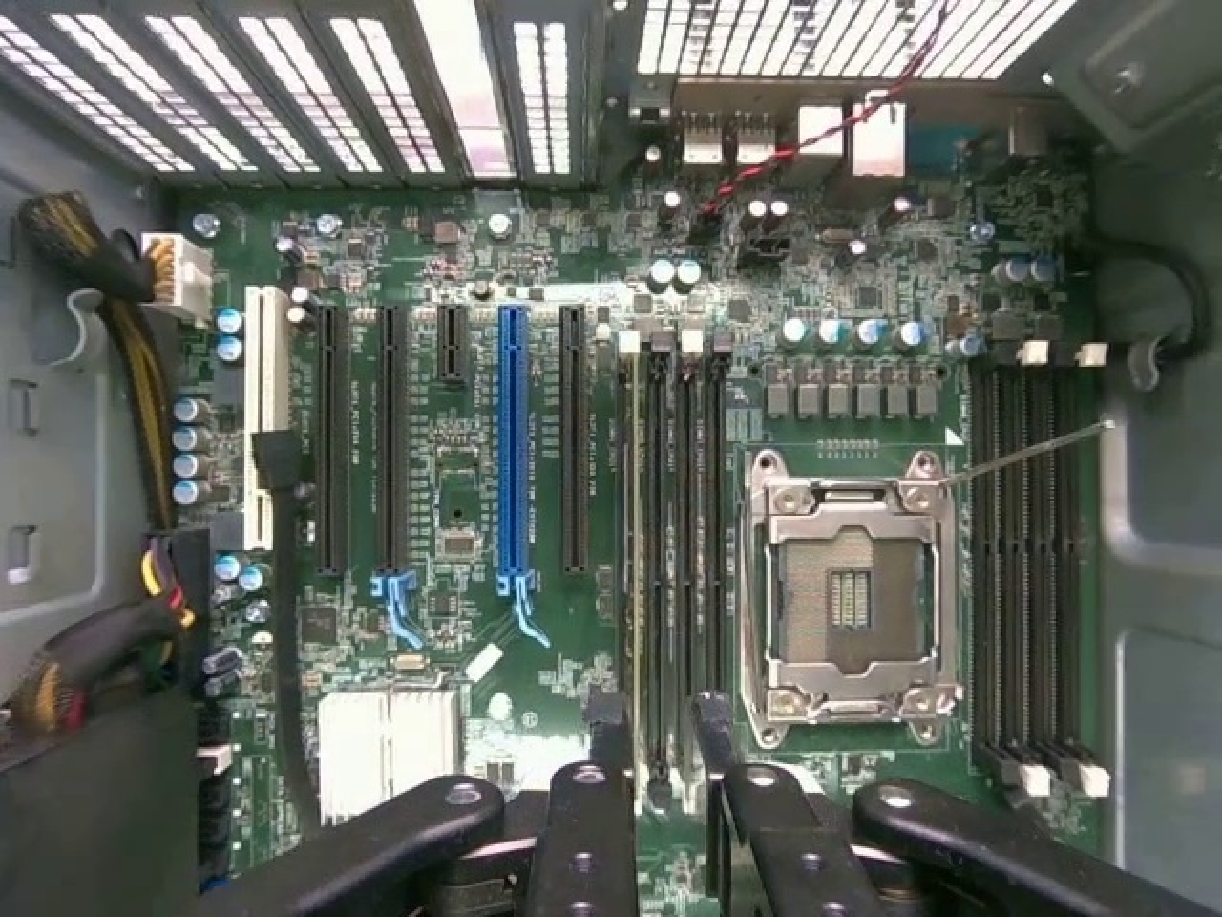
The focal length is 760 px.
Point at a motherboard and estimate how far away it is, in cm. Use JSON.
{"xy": [638, 438], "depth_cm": 25.8}
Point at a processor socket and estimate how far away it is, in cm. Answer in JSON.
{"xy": [846, 558], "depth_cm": 26.0}
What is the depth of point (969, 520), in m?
0.27
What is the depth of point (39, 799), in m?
0.17
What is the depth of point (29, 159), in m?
0.20
